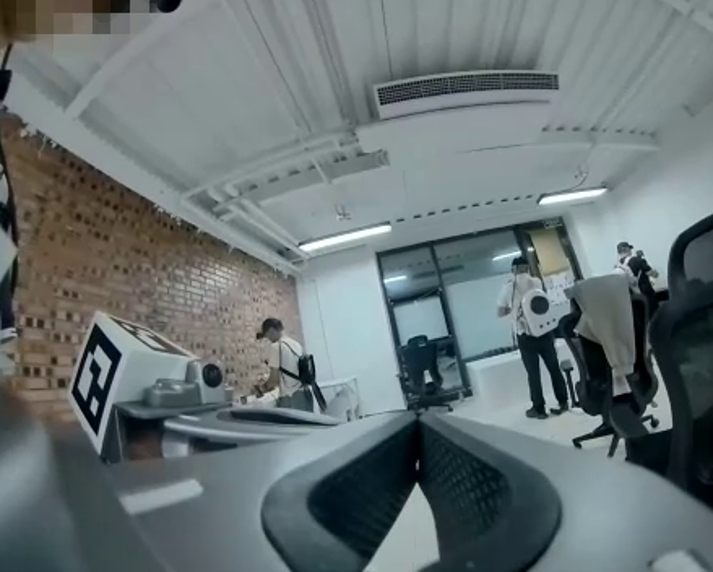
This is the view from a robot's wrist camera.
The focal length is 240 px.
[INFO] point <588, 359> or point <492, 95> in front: point <588, 359>
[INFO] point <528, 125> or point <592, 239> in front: point <528, 125>
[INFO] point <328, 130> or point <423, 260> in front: point <328, 130>
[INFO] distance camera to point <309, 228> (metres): 3.51
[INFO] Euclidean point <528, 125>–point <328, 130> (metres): 1.64
